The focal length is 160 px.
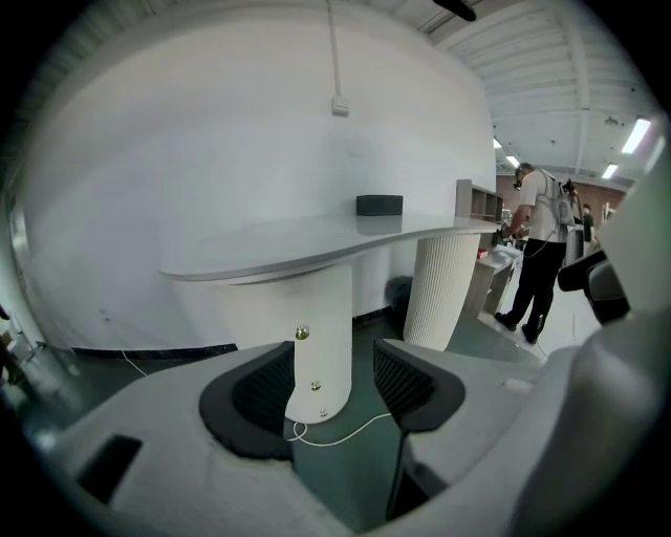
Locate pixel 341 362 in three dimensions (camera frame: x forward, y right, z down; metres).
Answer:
(0.438, 0.016, 0.290)

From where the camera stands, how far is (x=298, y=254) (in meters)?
0.191

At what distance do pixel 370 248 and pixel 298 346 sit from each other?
0.245 m

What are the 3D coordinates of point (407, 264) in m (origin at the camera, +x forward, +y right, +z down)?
(1.077, 0.511, -0.016)

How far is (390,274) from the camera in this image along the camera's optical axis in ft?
3.457

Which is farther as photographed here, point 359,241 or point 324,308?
point 324,308

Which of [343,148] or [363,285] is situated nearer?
[343,148]

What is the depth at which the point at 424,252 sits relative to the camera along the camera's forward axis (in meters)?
0.670

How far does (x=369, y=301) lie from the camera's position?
107.2 centimetres

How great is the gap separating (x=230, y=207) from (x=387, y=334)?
1.185 meters

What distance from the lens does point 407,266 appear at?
1.083 meters

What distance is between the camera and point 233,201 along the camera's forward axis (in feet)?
2.031

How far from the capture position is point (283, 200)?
0.696m

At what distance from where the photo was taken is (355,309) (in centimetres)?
105.6

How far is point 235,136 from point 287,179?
32.7 cm

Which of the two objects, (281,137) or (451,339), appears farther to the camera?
(451,339)

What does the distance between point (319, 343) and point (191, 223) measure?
0.782 meters

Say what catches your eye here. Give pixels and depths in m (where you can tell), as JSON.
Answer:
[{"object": "person", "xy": [540, 253]}, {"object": "white pedestal", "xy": [323, 316], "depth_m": 0.323}, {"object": "black box", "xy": [377, 205], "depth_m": 0.713}]
